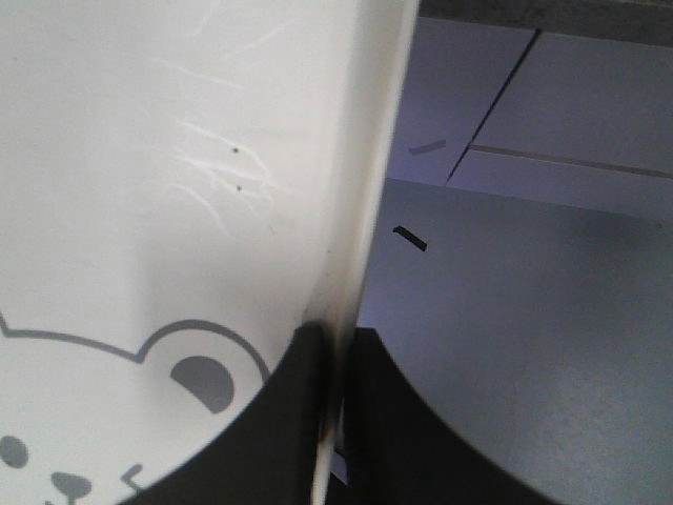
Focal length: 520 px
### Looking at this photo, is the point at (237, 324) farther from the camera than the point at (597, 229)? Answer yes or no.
No

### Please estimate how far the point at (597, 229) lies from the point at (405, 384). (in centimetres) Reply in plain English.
The 3D distance between the point at (597, 229) and the point at (405, 384) comes to 107.3 cm.

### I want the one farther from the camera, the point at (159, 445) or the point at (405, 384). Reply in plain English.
In this photo, of the point at (159, 445) and the point at (405, 384), the more distant one is the point at (159, 445).

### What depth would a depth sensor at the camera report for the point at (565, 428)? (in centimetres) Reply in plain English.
In camera coordinates, the point at (565, 428) has a depth of 103.0 cm.

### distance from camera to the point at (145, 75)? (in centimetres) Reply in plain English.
The camera is separated from the point at (145, 75) by 11.7 cm.

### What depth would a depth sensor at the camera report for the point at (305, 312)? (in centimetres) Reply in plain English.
From the look of it, the point at (305, 312) is 13.2 cm from the camera.

